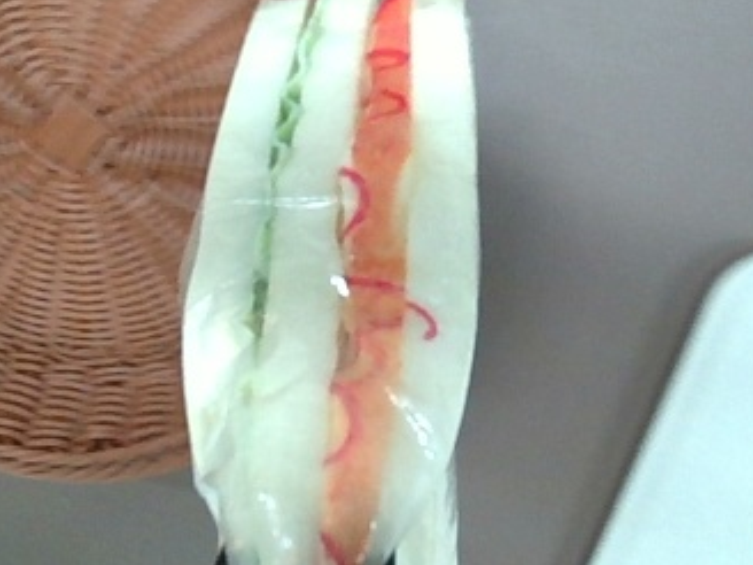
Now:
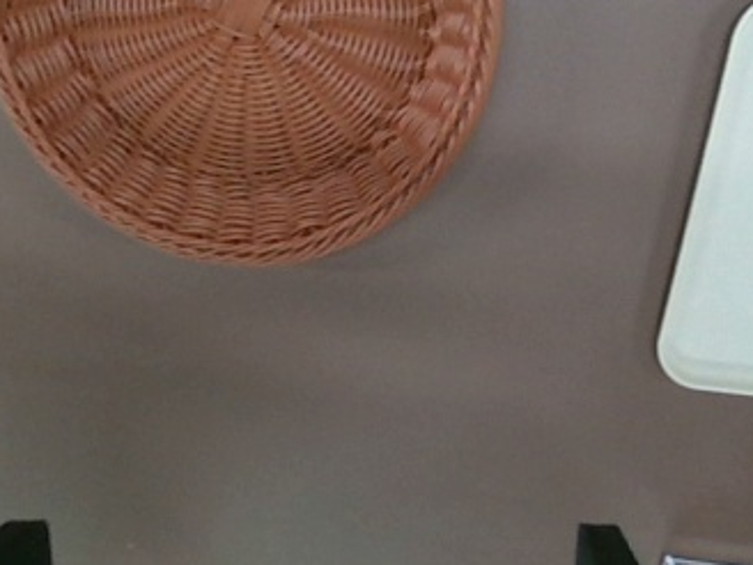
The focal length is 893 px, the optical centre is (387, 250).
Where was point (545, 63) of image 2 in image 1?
hidden
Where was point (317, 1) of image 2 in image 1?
[165, 145]
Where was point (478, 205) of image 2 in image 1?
hidden
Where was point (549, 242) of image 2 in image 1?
hidden
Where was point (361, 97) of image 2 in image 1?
hidden
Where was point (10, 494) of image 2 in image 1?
out of view
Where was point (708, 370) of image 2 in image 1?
out of view
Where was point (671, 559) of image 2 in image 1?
out of view
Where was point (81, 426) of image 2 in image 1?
out of view
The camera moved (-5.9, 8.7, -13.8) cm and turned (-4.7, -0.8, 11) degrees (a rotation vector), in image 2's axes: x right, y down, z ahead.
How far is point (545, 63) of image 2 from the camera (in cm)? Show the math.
Same point in image 1: hidden, so can't triangulate
Depth by eye ≈ 54.7 cm
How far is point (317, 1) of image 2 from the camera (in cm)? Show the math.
Same point in image 1: (165, 145)
Lens distortion: small
With the camera's turn undone = (165, 145) rotated by (4.7, 0.8, -11) degrees = (153, 115)
Shift in x = 153 − 317 = -164 px
Pixels from centre = 153 − 387 = -234 px
Depth = (focal length × move right − pixels from centre × move ahead) ÷ shift = (893 × (-5.9) − (-234) × (-13.8)) ÷ (-164) = (-5268.7 − 3229.2) ÷ (-164) = -8497.9 ÷ (-164) = 51.8 cm
